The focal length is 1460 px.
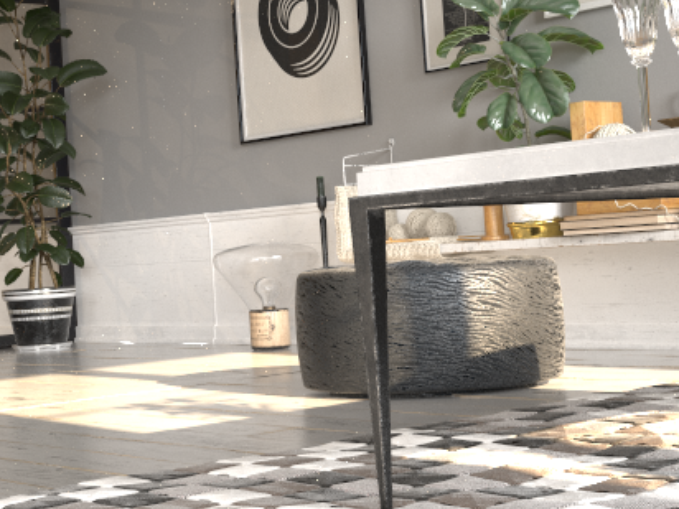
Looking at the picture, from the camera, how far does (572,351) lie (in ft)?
16.5

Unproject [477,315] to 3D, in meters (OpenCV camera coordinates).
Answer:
(0.35, 0.15, 3.74)

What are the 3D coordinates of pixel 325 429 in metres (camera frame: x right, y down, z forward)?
(-0.03, 0.38, 3.25)

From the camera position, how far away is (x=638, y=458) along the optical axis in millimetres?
2491

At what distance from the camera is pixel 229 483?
2396 mm

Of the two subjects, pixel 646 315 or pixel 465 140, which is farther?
pixel 465 140

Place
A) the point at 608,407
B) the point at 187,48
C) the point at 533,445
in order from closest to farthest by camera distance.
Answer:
the point at 533,445
the point at 608,407
the point at 187,48

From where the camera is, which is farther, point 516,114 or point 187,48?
point 187,48

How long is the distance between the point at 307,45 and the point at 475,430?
3447 millimetres

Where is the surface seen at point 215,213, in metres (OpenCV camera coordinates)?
(-0.57, -0.19, 6.62)

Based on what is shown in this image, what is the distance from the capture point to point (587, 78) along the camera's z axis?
511 centimetres

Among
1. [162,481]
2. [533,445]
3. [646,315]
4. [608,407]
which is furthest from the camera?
[646,315]

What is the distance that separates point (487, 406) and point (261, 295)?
248cm

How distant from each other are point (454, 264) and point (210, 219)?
304 centimetres

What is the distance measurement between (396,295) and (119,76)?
378 cm

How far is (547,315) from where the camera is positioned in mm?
3881

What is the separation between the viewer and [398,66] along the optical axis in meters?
5.77

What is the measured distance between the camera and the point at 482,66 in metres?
5.45

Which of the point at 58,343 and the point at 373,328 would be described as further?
the point at 58,343

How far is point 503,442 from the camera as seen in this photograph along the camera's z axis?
273 centimetres

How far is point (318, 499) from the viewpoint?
7.19ft

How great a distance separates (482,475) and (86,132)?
537 cm

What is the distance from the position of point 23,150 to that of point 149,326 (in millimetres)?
1049
